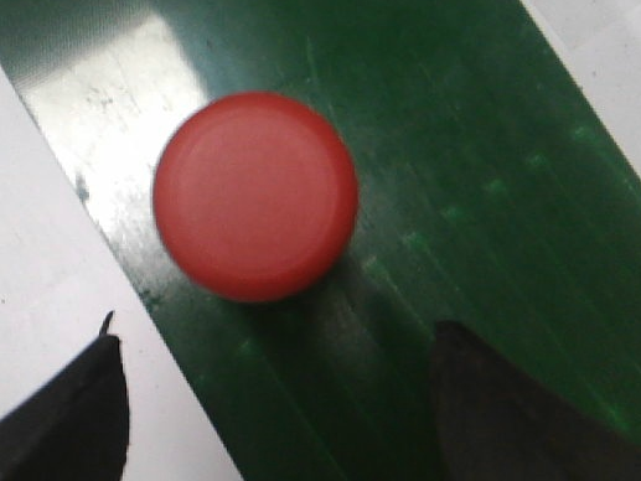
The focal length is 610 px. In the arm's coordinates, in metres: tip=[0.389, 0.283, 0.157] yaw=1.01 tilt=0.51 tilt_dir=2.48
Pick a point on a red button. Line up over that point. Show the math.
Red button: at (257, 184)
Where the gripper would land: (276, 351)
Error right in the image ≈ -0.006 m
Error up in the image ≈ 0.033 m
Image right, in the arm's axes = (cos(yaw), sin(yaw)) = (cos(1.01), sin(1.01)) = (0.532, 0.847)
Image up, in the arm's axes = (-sin(yaw), cos(yaw)) = (-0.847, 0.532)
Move = error right * image right + error up * image up = -0.006 * (0.532, 0.847) + 0.033 * (-0.847, 0.532) = (-0.031, 0.012) m
New position = tip + move = (0.389, 0.283) + (-0.031, 0.012) = (0.358, 0.295) m
Length of the move = sqrt((-0.031)^2 + 0.012^2) = 0.033 m
Lined up already (within 0.02 m)? 0.033 >= 0.02, so no
